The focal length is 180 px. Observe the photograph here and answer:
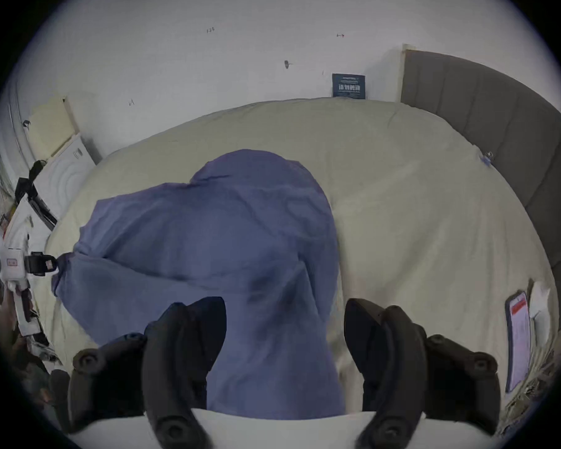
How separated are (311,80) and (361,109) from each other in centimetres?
36.9

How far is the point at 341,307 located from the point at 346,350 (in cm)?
4.3

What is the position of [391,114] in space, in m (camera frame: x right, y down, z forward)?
(0.371, -0.370, 0.440)

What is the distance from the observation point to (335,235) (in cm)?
19.5

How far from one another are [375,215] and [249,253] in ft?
0.557

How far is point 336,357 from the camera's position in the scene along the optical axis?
12.7cm

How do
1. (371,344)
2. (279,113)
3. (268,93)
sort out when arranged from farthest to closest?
(268,93), (279,113), (371,344)

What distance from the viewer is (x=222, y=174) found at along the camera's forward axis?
259 millimetres

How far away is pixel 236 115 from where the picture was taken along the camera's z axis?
0.618 meters

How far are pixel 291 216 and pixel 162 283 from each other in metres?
0.206

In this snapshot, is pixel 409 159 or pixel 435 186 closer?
pixel 435 186

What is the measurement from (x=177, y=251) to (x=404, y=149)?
0.459 meters

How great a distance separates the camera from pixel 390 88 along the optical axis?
62.6 centimetres

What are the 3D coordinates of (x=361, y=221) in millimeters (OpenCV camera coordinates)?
(103, -4, 207)

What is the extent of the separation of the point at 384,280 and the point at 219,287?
7.32 inches

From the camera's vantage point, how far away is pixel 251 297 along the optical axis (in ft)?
0.595

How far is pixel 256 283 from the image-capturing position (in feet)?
0.626

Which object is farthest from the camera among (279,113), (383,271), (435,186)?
(279,113)

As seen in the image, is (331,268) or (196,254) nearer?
(331,268)

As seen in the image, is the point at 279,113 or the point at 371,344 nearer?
the point at 371,344

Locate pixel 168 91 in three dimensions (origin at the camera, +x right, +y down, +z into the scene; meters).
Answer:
(-0.637, -0.734, 0.664)

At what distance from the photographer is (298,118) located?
0.474 meters

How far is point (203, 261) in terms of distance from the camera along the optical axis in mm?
218
